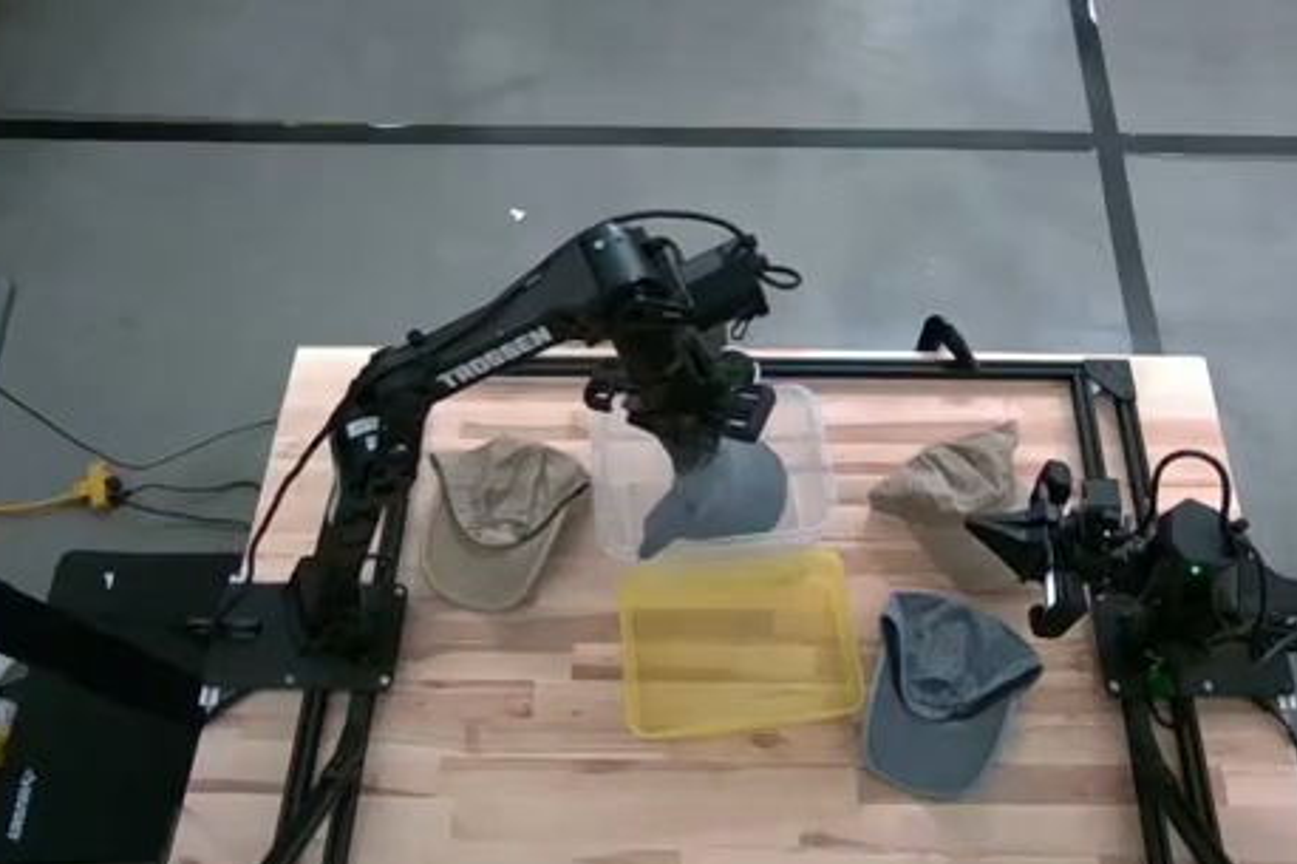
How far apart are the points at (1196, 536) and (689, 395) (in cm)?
45.8
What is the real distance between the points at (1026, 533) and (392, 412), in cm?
57.3
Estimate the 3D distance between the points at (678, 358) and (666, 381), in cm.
2.2
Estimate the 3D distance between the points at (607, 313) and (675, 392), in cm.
13.5
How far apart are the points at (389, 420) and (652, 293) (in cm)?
22.3
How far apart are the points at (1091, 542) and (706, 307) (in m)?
0.414
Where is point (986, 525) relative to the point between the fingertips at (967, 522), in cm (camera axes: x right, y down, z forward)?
1.7, 0.3, -0.9
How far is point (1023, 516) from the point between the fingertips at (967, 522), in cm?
5.5
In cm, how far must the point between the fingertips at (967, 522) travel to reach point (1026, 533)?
5.6
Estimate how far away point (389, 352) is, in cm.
69.0
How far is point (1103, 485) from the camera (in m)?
0.822
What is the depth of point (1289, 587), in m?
0.848
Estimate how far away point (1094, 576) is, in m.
0.854
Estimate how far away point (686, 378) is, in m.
0.792
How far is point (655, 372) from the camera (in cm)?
76.6
